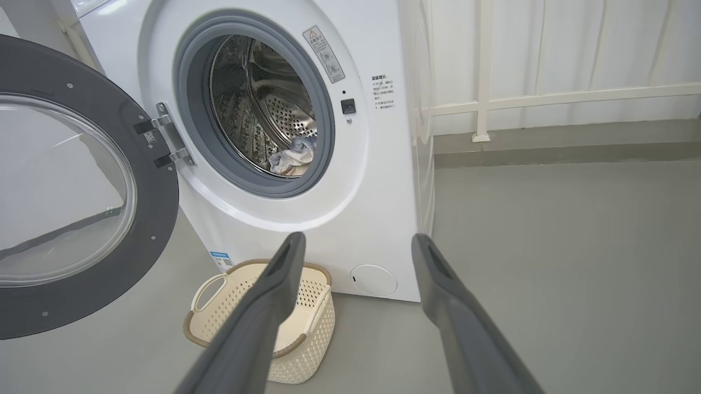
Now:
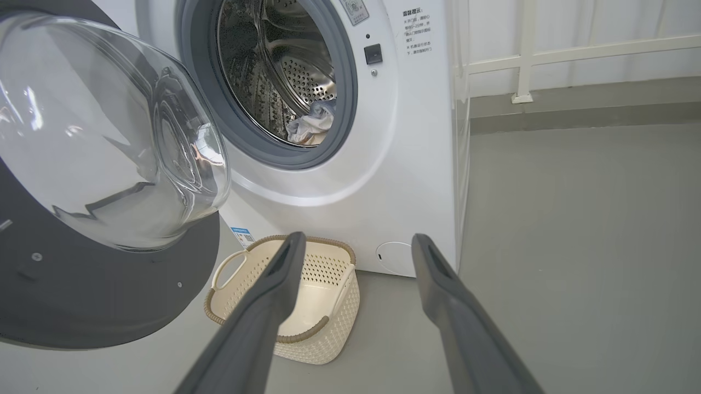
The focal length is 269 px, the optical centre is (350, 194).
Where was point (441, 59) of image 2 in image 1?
[402, 114]
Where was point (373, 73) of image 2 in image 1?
[348, 121]
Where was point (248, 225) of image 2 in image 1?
[228, 250]
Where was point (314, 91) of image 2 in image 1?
[295, 126]
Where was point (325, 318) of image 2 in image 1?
[303, 336]
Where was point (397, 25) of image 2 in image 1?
[367, 87]
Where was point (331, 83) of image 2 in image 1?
[310, 120]
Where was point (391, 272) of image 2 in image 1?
[365, 294]
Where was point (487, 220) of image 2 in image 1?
[451, 246]
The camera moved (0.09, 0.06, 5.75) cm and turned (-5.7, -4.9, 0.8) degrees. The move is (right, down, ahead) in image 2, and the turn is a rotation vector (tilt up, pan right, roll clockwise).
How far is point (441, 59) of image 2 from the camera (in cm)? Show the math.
In image 1: (402, 114)
Lens distortion: small
With the camera's turn undone = (402, 114) rotated by (5.7, 4.9, -0.8) degrees = (427, 81)
Shift in y = 81 - 59 = 22 px
Pixels from centre = 81 - 194 = -113 px
Depth = (focal length × move down - pixels from centre × move ahead) / shift = (269 × 0.06 - (-113) × 5.75) / 22 = (16.14 - (-649.75)) / 22 = 665.89 / 22 = 30.3 cm
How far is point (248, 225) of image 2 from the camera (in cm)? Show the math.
In image 1: (228, 250)
Lens distortion: small
With the camera's turn undone = (228, 250) rotated by (5.7, 4.9, -0.8) degrees = (257, 223)
Shift in x = 257 - 248 = 9 px, too small to triangulate
Depth by eye ≈ 66.4 cm
